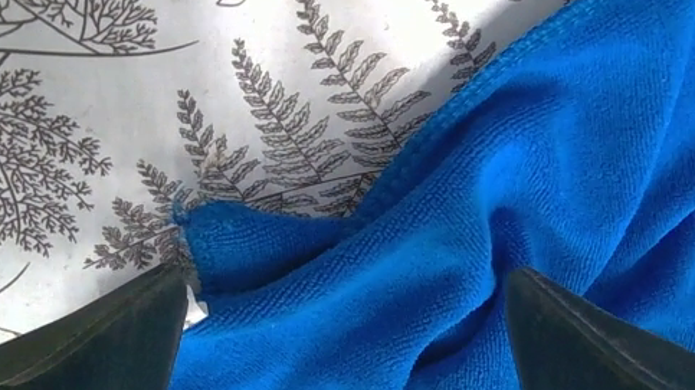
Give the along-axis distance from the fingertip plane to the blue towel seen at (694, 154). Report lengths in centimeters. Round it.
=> 6 centimeters.
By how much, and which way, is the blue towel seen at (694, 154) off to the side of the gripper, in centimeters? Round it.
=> 11 centimeters to the right.
